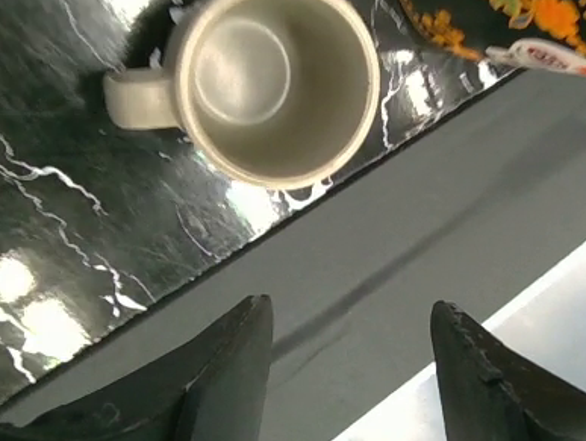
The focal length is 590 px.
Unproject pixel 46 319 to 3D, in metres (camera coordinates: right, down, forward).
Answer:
(-0.094, 0.038, 0.236)

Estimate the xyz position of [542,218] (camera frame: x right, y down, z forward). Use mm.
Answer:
(141, -1, 319)

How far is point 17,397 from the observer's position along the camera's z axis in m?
0.241

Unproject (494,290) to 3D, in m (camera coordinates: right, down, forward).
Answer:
(0.113, 0.039, 0.321)

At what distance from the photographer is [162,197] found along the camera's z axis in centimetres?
23.9

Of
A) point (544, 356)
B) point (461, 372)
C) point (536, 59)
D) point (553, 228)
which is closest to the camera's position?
point (461, 372)

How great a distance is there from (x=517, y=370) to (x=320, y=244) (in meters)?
0.179

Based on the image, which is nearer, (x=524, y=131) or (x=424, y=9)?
(x=424, y=9)

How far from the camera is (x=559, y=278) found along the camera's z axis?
34.0 centimetres

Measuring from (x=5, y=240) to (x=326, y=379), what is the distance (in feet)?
0.515

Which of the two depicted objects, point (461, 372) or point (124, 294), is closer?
point (461, 372)

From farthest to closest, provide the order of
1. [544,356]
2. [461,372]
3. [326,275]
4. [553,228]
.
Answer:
1. [544,356]
2. [553,228]
3. [326,275]
4. [461,372]

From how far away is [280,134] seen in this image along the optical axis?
0.224m

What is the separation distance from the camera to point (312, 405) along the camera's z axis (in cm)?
29.6

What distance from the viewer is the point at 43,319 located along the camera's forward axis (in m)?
0.236

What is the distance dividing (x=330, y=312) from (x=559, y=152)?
15.3 centimetres

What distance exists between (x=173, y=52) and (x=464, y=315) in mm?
115

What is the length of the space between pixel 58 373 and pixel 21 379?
0.013 meters

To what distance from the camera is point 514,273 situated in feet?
1.061

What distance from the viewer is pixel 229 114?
0.231 metres

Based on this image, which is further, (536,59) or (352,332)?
(352,332)

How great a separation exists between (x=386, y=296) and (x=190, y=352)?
0.197 meters

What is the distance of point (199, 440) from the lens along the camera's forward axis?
0.086 metres
